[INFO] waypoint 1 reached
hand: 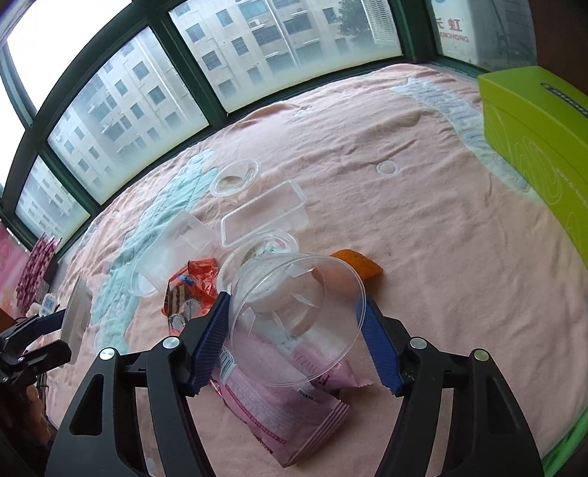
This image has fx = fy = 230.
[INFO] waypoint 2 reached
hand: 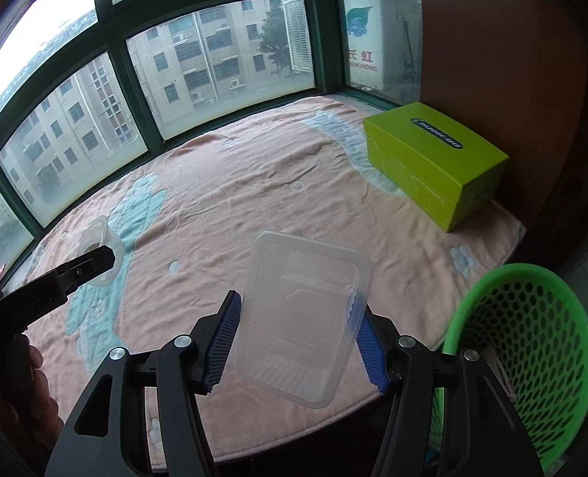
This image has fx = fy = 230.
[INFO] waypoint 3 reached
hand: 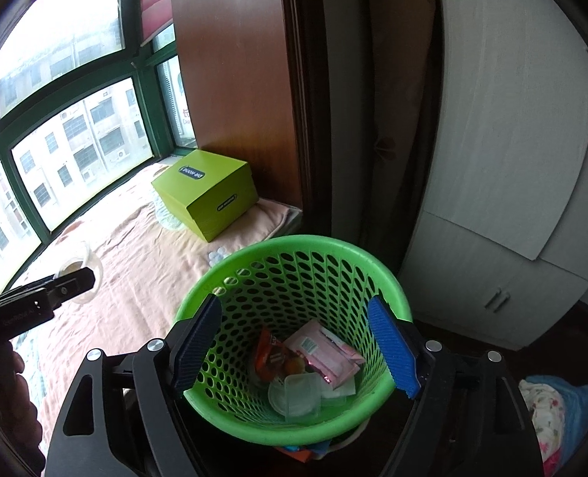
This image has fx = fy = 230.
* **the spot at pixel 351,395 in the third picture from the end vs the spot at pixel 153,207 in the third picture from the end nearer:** The spot at pixel 351,395 in the third picture from the end.
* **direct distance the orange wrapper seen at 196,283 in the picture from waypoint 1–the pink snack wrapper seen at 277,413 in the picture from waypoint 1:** 5 in.
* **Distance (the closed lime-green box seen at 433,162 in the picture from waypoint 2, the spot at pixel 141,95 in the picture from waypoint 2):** 28 in.
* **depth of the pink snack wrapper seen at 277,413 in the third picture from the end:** 4 in.
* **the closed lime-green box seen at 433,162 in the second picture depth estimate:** 9 in.
